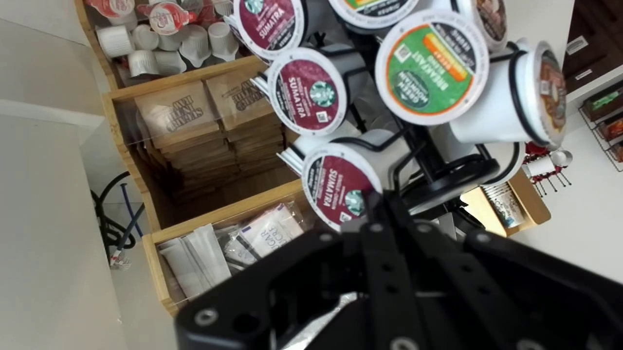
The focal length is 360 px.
<question>How far does the wooden organizer near (221, 214) lie from the point of view of this shot (centimeters)?</question>
<answer>The camera is 29.7 cm from the wooden organizer near (221, 214).</answer>
<question>How far does the surface at (495, 211) lie from the point of view of this shot (centimeters)?</question>
<answer>The camera is 124.7 cm from the surface at (495, 211).</answer>
<question>How far does the surface at (184, 299) lie from the point of view of this shot (centimeters)?</question>
<answer>The camera is 29.6 cm from the surface at (184, 299).</answer>
<question>How far does the surface at (26, 235) lie from the point of view of this shot (centimeters)?</question>
<answer>The camera is 29.9 cm from the surface at (26, 235).</answer>
<question>How far does the surface at (579, 58) lie from the point of view of this shot (centimeters)?</question>
<answer>The camera is 166.9 cm from the surface at (579, 58).</answer>
<question>How far does the surface at (596, 112) lie from the point of view of this shot (centimeters)?</question>
<answer>The camera is 184.5 cm from the surface at (596, 112).</answer>
<question>Is the surface at (133, 271) nearer the camera than the surface at (141, 166) is? Reply YES or NO.</question>
<answer>NO</answer>
